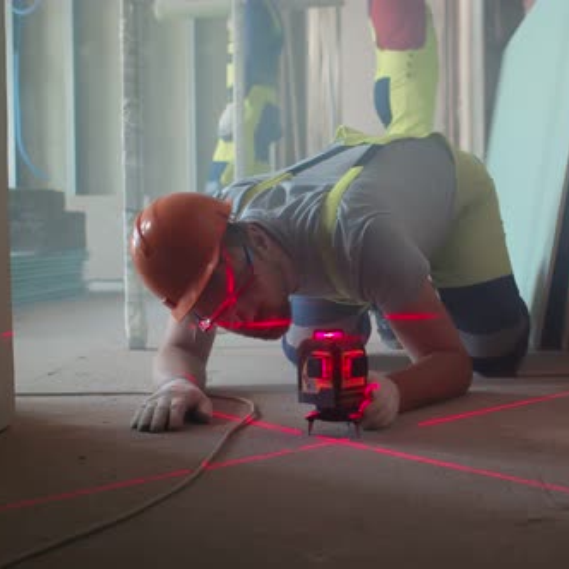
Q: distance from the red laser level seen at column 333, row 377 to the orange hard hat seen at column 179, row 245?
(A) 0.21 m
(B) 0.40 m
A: B
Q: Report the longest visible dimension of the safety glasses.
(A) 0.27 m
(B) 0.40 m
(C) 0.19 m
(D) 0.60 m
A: C
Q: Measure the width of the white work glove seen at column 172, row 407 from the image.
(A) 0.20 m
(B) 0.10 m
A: B
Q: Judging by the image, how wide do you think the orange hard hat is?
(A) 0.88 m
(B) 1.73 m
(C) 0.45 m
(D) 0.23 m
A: D
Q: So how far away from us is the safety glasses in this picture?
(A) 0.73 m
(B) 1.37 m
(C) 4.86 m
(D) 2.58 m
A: D
